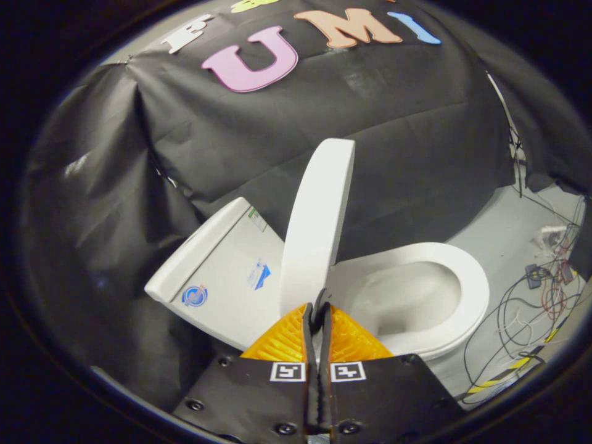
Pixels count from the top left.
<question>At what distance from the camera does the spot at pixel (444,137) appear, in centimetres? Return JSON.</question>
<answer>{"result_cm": 52.3}</answer>
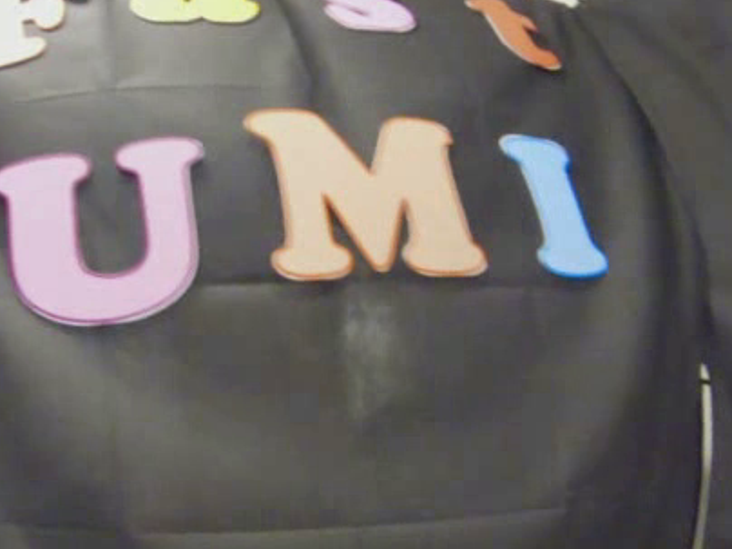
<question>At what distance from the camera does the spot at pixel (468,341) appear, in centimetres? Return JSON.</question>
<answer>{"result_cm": 85.3}</answer>
